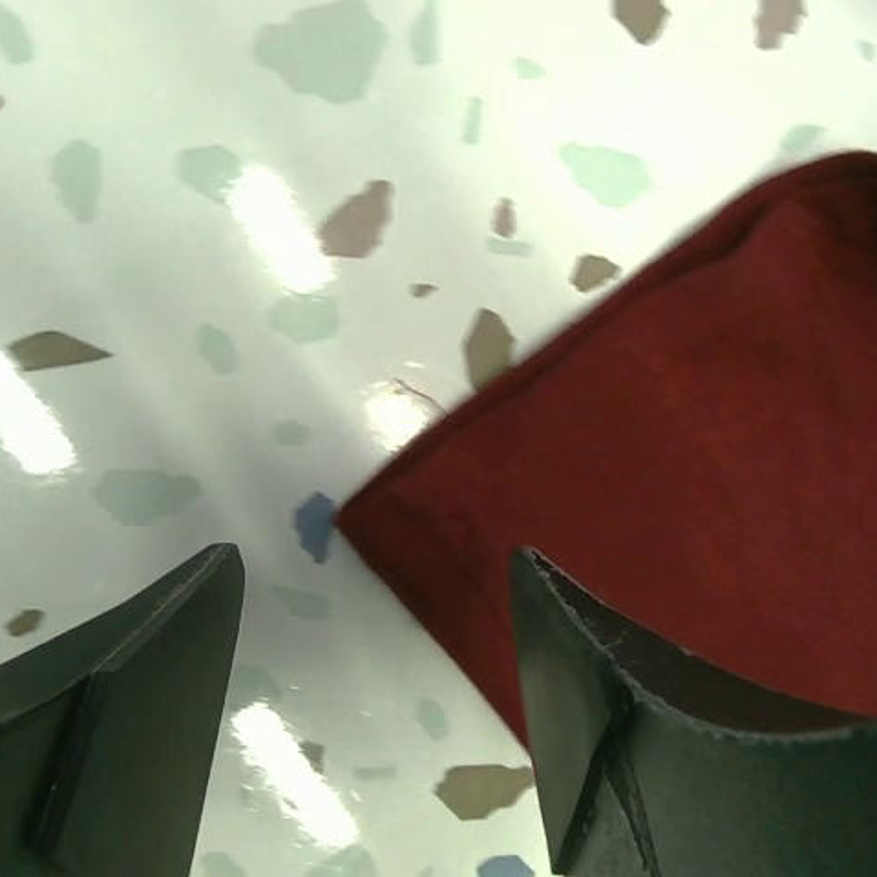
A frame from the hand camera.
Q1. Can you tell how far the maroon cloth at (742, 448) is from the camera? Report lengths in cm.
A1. About 18.0 cm

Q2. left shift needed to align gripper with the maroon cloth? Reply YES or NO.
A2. NO

